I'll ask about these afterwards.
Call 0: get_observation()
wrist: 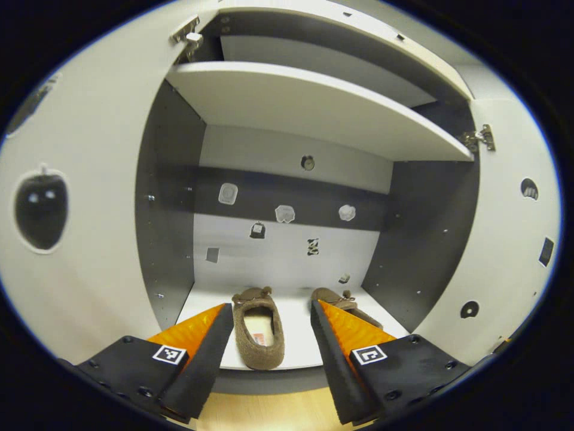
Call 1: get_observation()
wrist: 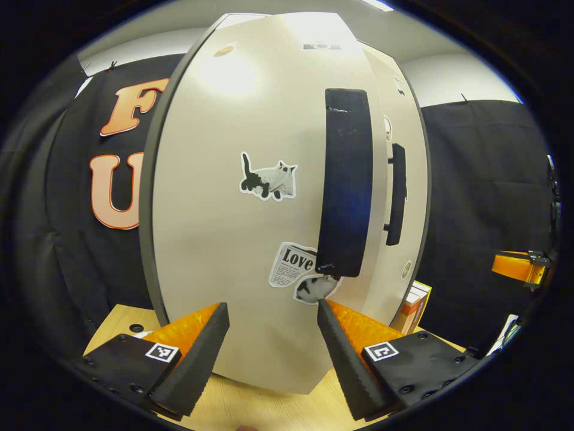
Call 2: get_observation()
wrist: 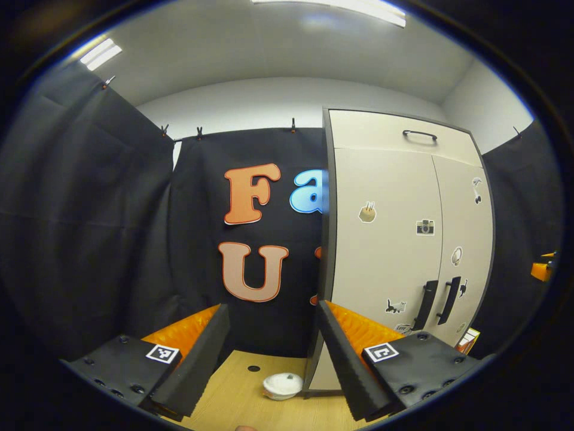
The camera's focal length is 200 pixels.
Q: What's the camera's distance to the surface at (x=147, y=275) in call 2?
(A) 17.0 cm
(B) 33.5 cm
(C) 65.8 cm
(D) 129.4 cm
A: (C) 65.8 cm
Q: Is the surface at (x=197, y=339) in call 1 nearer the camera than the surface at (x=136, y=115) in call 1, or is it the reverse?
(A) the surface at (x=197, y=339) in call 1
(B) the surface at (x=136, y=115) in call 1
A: (A) the surface at (x=197, y=339) in call 1
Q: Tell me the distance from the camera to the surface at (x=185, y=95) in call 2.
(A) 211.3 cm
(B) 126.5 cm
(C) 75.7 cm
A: (B) 126.5 cm
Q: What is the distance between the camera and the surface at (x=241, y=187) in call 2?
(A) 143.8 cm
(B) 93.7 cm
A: (B) 93.7 cm
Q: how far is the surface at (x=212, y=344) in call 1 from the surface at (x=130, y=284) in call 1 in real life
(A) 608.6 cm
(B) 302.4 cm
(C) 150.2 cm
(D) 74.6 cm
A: (D) 74.6 cm
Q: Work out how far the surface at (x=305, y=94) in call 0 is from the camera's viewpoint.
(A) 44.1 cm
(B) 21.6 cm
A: (B) 21.6 cm
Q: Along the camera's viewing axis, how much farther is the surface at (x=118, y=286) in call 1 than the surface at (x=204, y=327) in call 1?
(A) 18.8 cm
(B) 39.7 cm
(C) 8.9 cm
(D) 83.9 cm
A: (B) 39.7 cm
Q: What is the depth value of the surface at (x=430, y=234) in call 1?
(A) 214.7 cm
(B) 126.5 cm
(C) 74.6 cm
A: (C) 74.6 cm
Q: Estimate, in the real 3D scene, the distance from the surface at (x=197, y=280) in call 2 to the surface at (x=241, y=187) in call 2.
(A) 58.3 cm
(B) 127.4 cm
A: (A) 58.3 cm
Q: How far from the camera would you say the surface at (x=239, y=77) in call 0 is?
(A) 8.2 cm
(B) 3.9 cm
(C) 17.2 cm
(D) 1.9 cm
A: (C) 17.2 cm
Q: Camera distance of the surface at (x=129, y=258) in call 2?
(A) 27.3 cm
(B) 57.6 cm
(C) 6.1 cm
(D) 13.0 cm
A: (B) 57.6 cm
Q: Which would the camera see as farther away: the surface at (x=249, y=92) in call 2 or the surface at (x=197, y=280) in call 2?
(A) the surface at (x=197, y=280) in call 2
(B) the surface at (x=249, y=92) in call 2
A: (B) the surface at (x=249, y=92) in call 2
